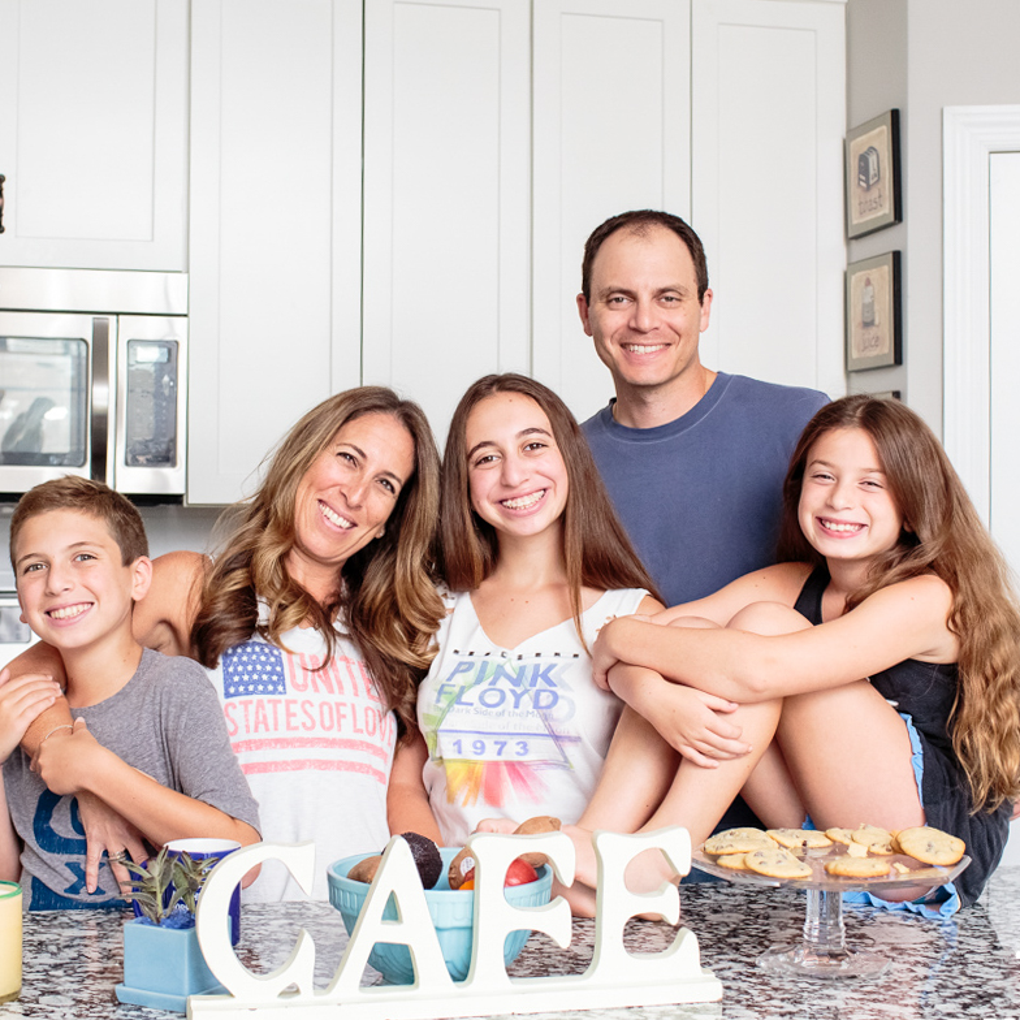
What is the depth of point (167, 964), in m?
1.02
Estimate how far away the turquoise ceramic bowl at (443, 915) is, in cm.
105.5
